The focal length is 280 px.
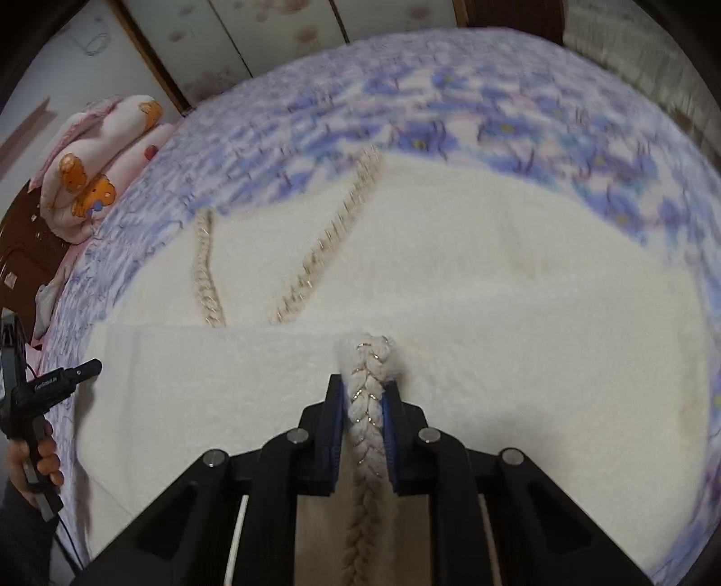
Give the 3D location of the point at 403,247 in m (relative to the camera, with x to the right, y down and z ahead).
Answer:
(0.026, -0.038, 0.164)

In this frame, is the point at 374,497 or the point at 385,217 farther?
the point at 385,217

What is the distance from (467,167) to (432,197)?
0.04 meters

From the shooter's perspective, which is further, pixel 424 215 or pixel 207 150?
pixel 207 150

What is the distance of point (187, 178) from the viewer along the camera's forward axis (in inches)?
15.47

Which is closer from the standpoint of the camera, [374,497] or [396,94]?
[374,497]

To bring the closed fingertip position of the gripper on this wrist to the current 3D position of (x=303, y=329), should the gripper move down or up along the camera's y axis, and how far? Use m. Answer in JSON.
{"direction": "up", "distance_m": 0.025}

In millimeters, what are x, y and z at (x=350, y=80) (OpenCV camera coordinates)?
(-21, -442, 394)

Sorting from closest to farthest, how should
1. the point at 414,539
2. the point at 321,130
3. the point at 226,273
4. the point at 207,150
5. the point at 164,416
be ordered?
the point at 414,539
the point at 164,416
the point at 226,273
the point at 321,130
the point at 207,150

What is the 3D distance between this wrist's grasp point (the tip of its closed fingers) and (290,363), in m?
0.04

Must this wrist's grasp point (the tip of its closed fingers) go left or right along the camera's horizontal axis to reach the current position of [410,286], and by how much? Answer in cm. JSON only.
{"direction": "right", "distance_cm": 2.6}

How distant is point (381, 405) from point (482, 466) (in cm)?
4.9

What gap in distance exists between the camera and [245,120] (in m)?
0.45

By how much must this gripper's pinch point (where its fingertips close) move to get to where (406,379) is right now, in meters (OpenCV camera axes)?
(0.021, -0.003, 0.000)

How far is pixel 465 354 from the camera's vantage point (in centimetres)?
12.6

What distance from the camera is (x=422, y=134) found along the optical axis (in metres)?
0.21

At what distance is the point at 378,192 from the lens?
0.19m

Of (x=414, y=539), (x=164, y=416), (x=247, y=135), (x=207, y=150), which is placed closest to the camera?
(x=414, y=539)

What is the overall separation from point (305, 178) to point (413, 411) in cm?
22.4

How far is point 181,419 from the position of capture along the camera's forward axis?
0.15 metres

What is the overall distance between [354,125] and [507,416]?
1.000ft

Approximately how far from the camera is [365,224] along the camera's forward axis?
18.0cm

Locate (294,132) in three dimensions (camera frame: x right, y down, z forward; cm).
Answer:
(-9.1, -23.8, 30.7)

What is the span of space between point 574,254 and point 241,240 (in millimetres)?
249

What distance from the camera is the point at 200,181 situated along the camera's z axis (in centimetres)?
35.0

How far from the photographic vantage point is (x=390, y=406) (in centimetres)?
9.6

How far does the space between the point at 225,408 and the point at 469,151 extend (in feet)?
0.87
